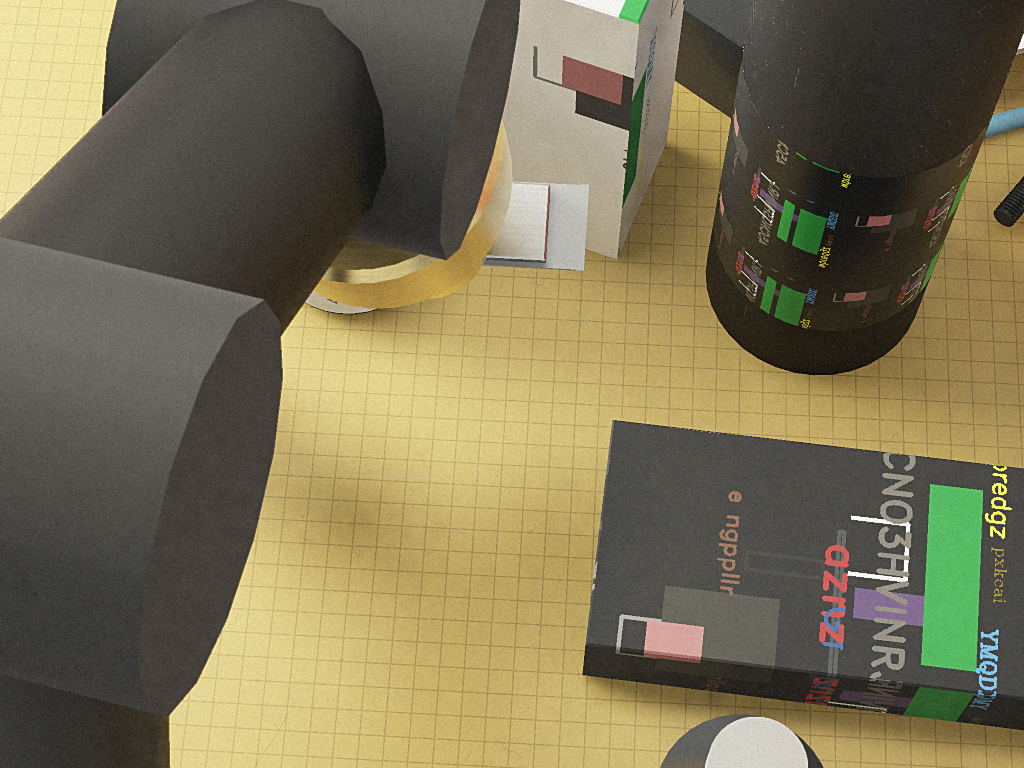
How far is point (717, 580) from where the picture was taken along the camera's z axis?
2.524ft

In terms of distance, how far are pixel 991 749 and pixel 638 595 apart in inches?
5.68

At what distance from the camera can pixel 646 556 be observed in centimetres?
77.3

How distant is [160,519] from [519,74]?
1.579 feet

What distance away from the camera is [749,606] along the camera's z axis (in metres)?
0.77

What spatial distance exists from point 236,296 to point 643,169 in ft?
1.71

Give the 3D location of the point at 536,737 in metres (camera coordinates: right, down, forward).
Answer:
(0.009, 0.131, 0.783)

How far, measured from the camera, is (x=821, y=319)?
0.80 meters

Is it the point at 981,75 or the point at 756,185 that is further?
the point at 756,185

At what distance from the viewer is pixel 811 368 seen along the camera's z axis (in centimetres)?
84.0

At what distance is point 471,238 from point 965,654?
0.30 meters

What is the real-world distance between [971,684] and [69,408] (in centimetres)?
50.5

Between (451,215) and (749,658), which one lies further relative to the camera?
(749,658)

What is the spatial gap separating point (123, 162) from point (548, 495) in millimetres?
460

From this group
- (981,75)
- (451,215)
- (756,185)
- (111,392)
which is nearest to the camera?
(111,392)

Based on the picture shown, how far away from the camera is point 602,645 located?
2.491 feet

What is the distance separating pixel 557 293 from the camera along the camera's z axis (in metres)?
0.86

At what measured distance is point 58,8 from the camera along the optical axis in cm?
92.0

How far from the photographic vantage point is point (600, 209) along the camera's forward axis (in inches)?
32.90

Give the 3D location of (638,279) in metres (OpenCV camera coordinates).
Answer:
(0.052, -0.043, 0.864)

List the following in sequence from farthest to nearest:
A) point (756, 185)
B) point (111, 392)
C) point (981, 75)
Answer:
point (756, 185) > point (981, 75) > point (111, 392)

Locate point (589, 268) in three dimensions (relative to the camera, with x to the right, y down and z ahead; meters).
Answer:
(0.032, -0.047, 0.866)

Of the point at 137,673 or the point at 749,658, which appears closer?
the point at 137,673
